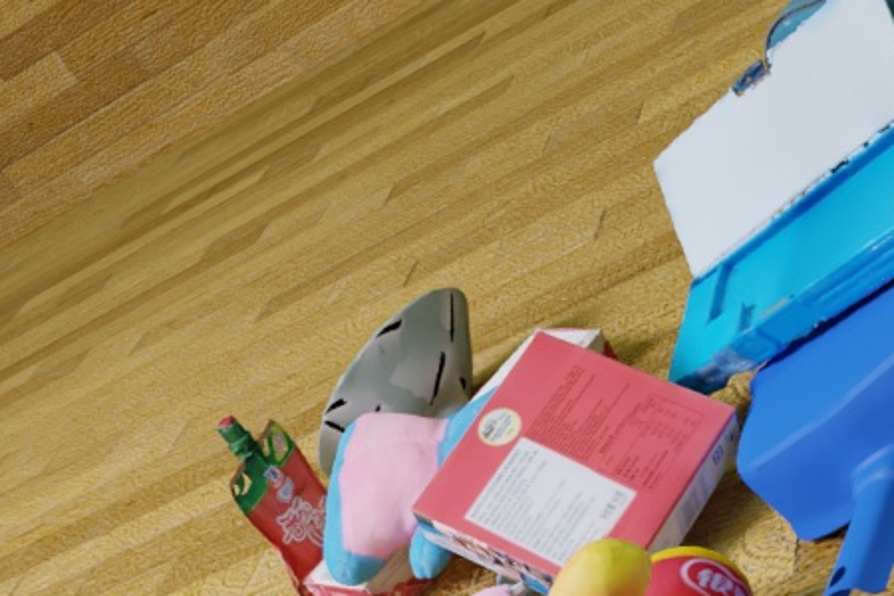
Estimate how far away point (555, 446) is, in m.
1.05
